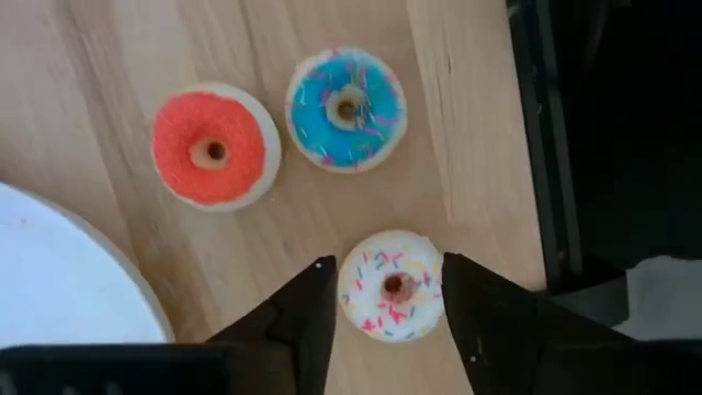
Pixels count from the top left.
> Do we move right or left to line up with the white plate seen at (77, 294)?
left
> what's the side-to-side gap from the fingers to the small white sprinkled donut seen at (391, 301)
Report lengths in millimetres. Count left as positive.
-6
> Along the approach direction, how far must the gripper still advance to reach the small white sprinkled donut seen at (391, 301)? Report lengths in millimetres.
36
> Compute the depth of the small blue donut seen at (344, 103) in camera coordinates. Report lengths in millimetres.
140
> Right or left: which way to slide the gripper toward the small blue donut seen at (344, 103)?
left
> Using the camera on my hand, how far up or down is the small white sprinkled donut seen at (391, 301) from where I point? Report lengths in millimetres. Count up as positive.
-40
